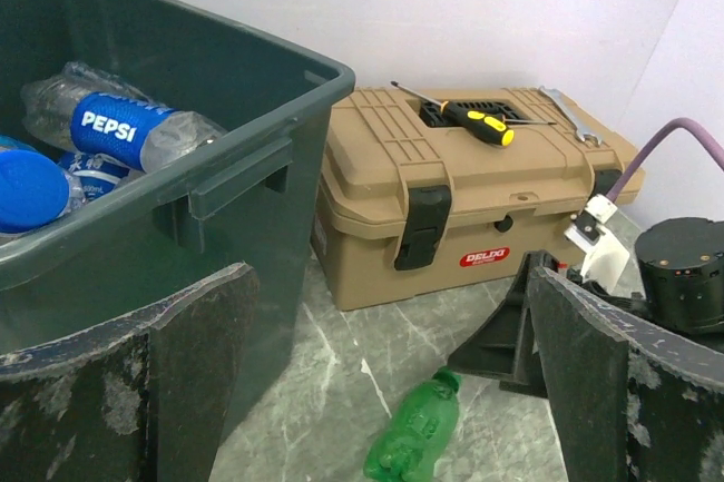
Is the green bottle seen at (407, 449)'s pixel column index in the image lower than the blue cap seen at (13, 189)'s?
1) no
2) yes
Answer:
1
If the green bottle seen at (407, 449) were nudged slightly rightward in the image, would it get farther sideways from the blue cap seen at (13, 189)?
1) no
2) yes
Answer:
2
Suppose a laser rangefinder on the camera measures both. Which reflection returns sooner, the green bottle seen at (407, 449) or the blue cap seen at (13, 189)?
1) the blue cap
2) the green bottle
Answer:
1
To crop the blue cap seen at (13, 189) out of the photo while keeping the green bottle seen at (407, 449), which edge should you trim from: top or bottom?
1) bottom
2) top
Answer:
2
